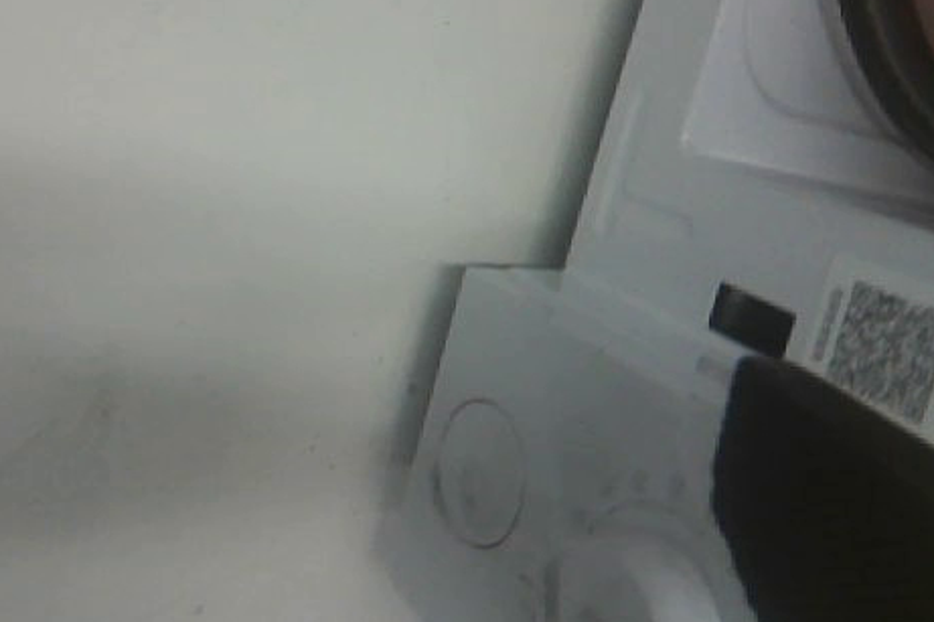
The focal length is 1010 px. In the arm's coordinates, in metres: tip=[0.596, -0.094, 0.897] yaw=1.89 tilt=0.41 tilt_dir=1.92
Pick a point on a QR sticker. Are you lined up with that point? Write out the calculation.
QR sticker: at (894, 343)
Going straight down, the gripper lands at: (82, 110)
Gap right in the picture ≈ 0.114 m
Gap up in the picture ≈ -0.019 m
Picture right, in the arm's axes = (cos(yaw), sin(yaw)) = (cos(1.89), sin(1.89)) = (-0.314, 0.949)
Picture up, in the arm's axes = (-sin(yaw), cos(yaw)) = (-0.949, -0.314)
Move = gap right × picture right + gap up × picture up = 0.114 × (-0.314, 0.949) + (-0.019) × (-0.949, -0.314) = (-0.018, 0.114) m
Goal = tip + move = (0.596, -0.094) + (-0.018, 0.114) = (0.578, 0.020) m
Distance to move = √((-0.018)² + 0.114²) = 0.115 m
Lined up (within 0.02 m)? 0.115 ≥ 0.02, so no
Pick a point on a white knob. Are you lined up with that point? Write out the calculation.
White knob: at (641, 616)
Going straight down, the gripper lands at: (82, 110)
Gap right in the picture ≈ 0.077 m
Gap up in the picture ≈ -0.077 m
Picture right, in the arm's axes = (cos(yaw), sin(yaw)) = (cos(1.89), sin(1.89)) = (-0.314, 0.949)
Picture up, in the arm's axes = (-sin(yaw), cos(yaw)) = (-0.949, -0.314)
Move = gap right × picture right + gap up × picture up = 0.077 × (-0.314, 0.949) + (-0.077) × (-0.949, -0.314) = (0.049, 0.097) m
Goal = tip + move = (0.596, -0.094) + (0.049, 0.097) = (0.645, 0.003) m
Distance to move = √(0.049² + 0.097²) = 0.109 m
Lined up (within 0.02 m)? 0.109 ≥ 0.02, so no
